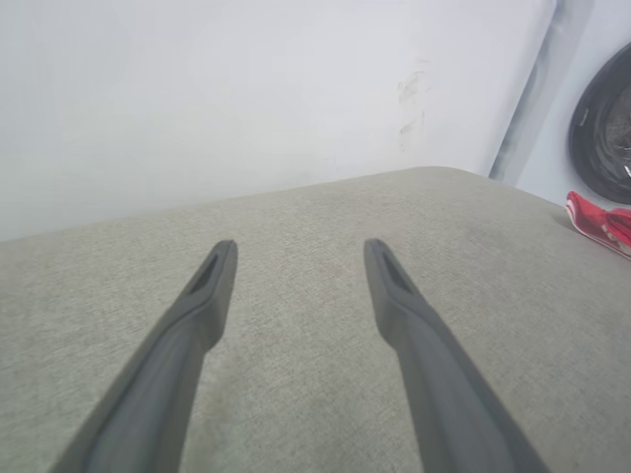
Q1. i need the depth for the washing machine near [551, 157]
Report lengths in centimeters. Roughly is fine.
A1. 93 cm

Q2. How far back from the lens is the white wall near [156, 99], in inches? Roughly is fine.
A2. 17 in

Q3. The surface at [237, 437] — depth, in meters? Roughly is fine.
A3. 0.15 m

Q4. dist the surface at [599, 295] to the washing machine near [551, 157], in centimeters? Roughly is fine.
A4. 84 cm

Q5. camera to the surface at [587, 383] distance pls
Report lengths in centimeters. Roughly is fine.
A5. 20 cm

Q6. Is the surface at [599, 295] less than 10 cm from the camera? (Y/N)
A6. N

